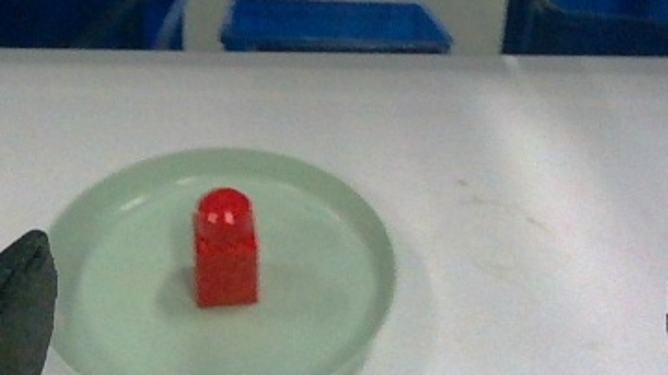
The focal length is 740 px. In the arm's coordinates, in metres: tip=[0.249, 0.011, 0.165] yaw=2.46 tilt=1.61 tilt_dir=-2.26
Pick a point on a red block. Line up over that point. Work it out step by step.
Red block: pixel (223, 249)
Spot straight below the gripper: below the image
Error right in the image ≈ -0.039 m
Error up in the image ≈ 0.188 m
Image right, in the arm's axes = (cos(yaw), sin(yaw)) = (cos(2.46), sin(2.46)) = (-0.777, 0.630)
Image up, in the arm's axes = (-sin(yaw), cos(yaw)) = (-0.630, -0.777)
Move = error right × image right + error up × image up = -0.039 × (-0.777, 0.630) + 0.188 × (-0.630, -0.777) = (-0.088, -0.171) m
Target = tip + move = (0.249, 0.011) + (-0.088, -0.171) = (0.161, -0.160) m
Distance to move = √((-0.088)² + (-0.171)²) = 0.192 m
Already lined up (within 0.02 m)? 0.192 ≥ 0.02, so no
